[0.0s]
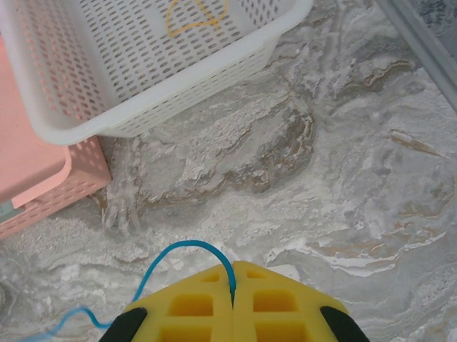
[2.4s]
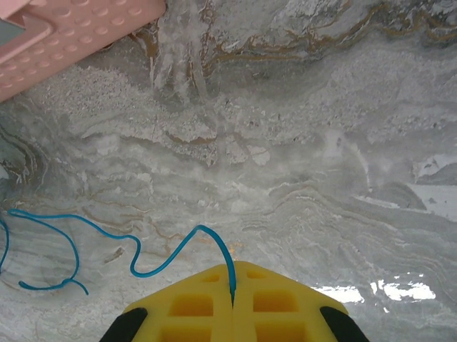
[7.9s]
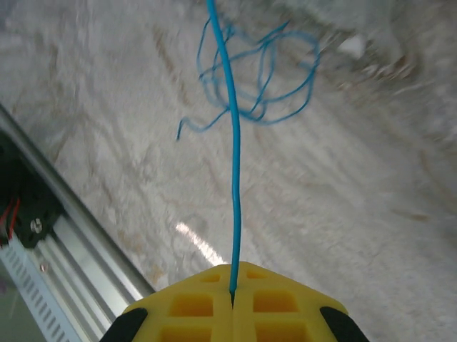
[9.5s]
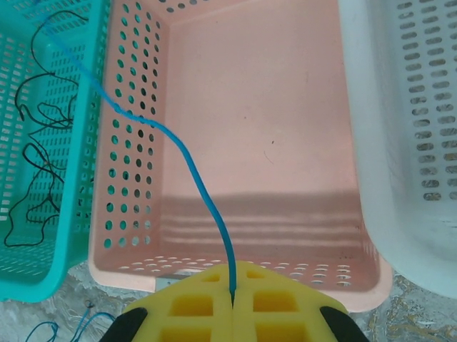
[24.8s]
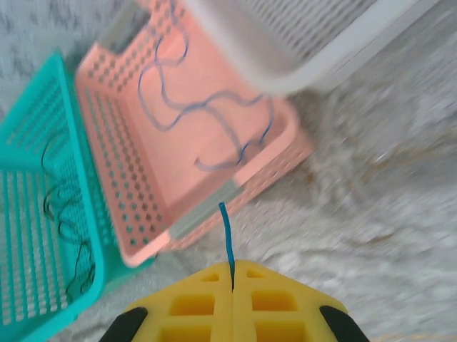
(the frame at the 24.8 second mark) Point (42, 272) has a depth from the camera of 42.9 centimeters.
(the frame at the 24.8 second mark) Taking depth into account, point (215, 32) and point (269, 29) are 12.1 centimeters apart.
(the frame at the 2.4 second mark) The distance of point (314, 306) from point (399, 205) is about 12.9 centimeters.
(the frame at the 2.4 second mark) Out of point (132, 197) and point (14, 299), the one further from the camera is point (14, 299).
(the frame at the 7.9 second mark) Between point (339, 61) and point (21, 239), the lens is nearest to point (339, 61).
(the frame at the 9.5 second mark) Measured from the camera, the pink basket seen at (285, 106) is 26.1 centimeters away.
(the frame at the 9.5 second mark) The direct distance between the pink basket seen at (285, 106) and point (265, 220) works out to 10.7 centimeters.
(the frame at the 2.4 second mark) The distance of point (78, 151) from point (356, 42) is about 22.3 centimeters.
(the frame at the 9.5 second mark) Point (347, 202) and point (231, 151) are 11.5 centimeters apart.
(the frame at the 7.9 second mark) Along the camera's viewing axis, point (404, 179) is 20.9 centimeters out.
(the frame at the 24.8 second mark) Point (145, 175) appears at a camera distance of 36.8 centimeters.
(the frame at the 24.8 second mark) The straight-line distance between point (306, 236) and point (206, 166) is 14.2 centimeters.
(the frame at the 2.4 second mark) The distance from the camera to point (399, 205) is 16.3 centimeters.
